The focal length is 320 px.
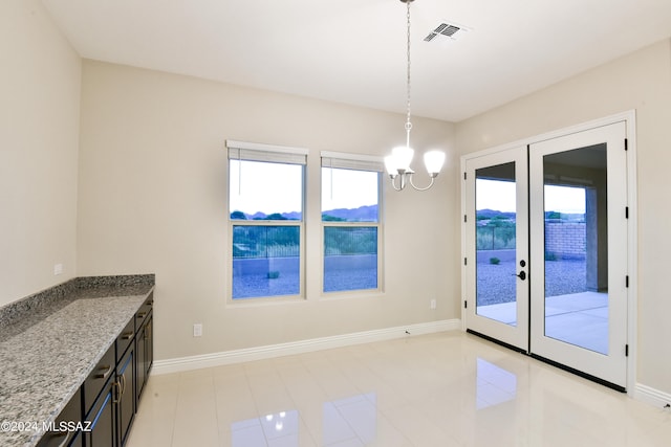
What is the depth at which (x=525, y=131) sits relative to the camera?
146 inches

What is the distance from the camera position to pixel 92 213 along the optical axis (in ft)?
9.75

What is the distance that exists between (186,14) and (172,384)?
3091 millimetres

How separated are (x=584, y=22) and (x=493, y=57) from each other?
66 cm

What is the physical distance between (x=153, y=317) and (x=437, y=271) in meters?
3.50

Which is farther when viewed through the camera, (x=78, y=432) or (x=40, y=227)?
(x=40, y=227)

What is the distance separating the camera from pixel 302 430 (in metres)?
2.31

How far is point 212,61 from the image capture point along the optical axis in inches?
118

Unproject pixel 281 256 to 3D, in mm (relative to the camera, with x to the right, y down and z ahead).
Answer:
(-629, 391, 3770)

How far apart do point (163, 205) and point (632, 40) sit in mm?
4371

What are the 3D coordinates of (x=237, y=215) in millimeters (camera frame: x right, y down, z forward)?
(-1080, -92, 3568)

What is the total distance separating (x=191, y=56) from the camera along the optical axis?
2912mm

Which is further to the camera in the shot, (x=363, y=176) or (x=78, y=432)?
(x=363, y=176)

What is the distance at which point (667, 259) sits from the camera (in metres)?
2.62

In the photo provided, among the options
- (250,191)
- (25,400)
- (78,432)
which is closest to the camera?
(25,400)

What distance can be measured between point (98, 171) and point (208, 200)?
3.22 feet

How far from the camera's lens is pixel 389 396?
109 inches

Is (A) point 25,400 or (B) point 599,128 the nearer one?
(A) point 25,400

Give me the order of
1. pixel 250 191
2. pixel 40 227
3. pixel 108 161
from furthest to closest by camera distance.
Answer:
pixel 250 191 → pixel 108 161 → pixel 40 227

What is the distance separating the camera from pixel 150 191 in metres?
3.15

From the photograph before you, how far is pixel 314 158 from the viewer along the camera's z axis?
3.82m

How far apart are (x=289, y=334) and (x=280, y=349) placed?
0.18 metres

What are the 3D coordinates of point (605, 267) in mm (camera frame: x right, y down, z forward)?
(2511, 410, 3012)
